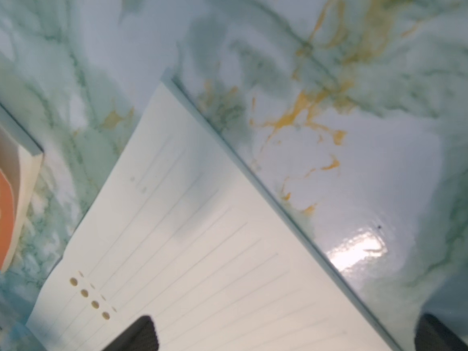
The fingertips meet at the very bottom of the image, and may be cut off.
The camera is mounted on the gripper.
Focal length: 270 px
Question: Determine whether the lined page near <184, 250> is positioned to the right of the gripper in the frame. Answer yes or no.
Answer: No

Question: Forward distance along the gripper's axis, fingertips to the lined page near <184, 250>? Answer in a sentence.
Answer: Only counting the approach direction, the lined page near <184, 250> is forward of the fingertip plane by 0.033 m.

